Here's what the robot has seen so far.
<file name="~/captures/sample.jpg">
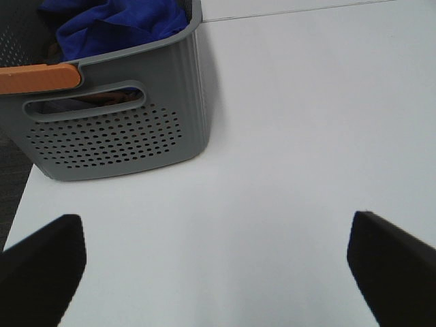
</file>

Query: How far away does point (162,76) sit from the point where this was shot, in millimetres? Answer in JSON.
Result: {"result_mm": 338}
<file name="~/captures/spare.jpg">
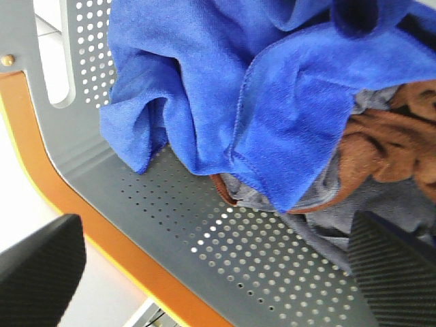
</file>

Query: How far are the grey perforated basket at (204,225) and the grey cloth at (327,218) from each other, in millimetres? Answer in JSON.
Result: {"result_mm": 115}
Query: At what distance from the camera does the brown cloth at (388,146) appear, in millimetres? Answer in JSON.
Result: {"result_mm": 255}
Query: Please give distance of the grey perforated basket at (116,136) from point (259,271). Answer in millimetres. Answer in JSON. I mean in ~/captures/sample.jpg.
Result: {"result_mm": 217}
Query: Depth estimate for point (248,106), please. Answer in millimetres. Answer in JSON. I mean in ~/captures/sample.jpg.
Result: {"result_mm": 524}
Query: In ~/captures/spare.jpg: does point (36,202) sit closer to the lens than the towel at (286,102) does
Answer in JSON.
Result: {"result": false}
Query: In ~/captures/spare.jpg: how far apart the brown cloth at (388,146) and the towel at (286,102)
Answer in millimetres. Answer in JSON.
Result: {"result_mm": 83}
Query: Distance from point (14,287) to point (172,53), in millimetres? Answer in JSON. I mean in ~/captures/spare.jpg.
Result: {"result_mm": 205}
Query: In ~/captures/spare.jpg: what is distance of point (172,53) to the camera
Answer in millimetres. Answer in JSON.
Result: {"result_mm": 256}
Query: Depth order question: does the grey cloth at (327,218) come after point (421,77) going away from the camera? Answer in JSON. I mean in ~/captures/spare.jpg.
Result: {"result": true}
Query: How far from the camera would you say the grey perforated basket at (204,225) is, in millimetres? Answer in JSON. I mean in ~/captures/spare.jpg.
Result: {"result_mm": 332}
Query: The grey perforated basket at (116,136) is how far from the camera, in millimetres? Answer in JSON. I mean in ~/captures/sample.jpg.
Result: {"result_mm": 388}
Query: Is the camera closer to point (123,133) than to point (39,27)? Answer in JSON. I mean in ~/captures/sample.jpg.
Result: {"result": true}
